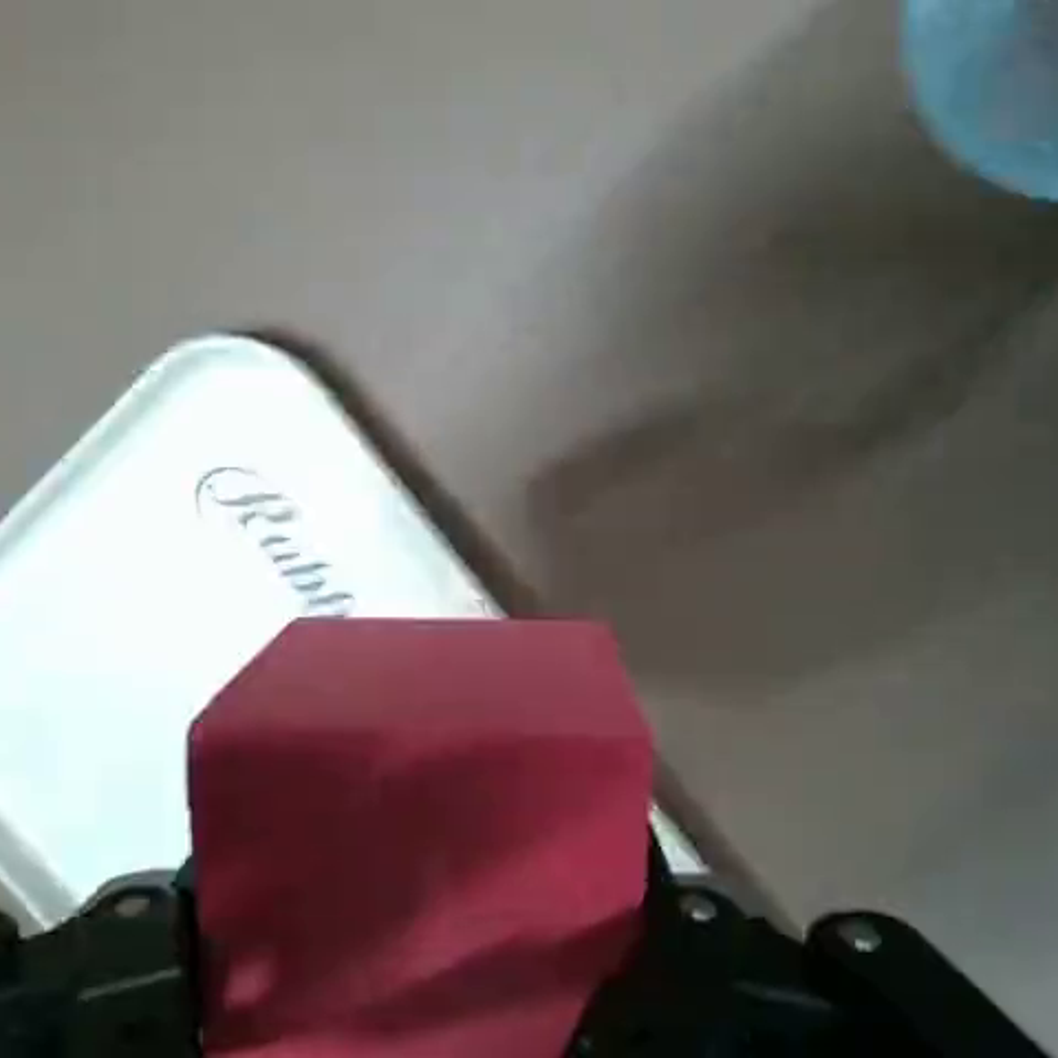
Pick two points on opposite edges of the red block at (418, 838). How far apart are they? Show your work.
Real span ~ 5.6 cm
Endpoints: (195, 838), (646, 838)
Span in the image = 646 - 195 = 451 px
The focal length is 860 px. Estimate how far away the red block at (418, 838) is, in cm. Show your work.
Distance = focal length * real span / span in the image = 860 * 5.6 / 451 = 10.7 cm
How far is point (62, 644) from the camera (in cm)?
27.4
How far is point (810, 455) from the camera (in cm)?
20.8
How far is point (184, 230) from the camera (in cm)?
22.7
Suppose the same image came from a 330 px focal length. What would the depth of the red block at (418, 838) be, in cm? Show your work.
Distance = focal length * real span / span in the image = 330 * 5.6 / 451 = 4.1 cm
